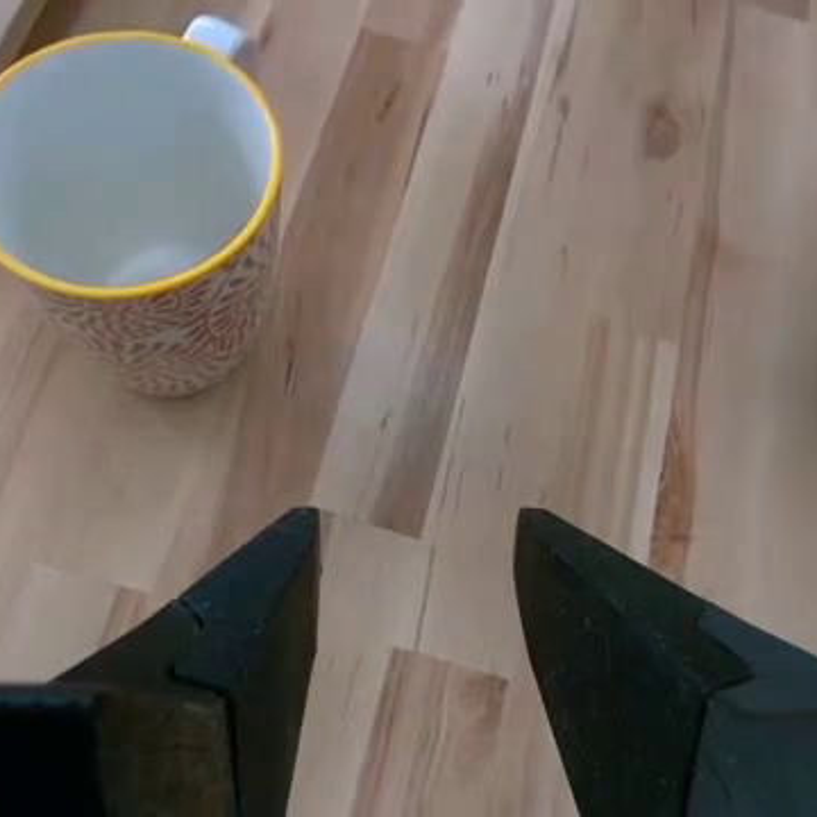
what's the forward distance to the white handle at x=232, y=37 from the fingertips along the gripper's pointing direction
[m]
0.158 m
How far forward, along the gripper's axis, is the white yellow-rimmed mug at x=116, y=166 from the tips of the jaws? [m]
0.164 m
which direction should the robot hand go, and how much, to face the white yellow-rimmed mug at x=116, y=166 straight on
[m]
left: 0.093 m, then up: 0.050 m
Estimate the sideways and vertical offset of the white handle at x=232, y=37 from the gripper's line of sight. [m]
left: 0.051 m, then up: 0.088 m
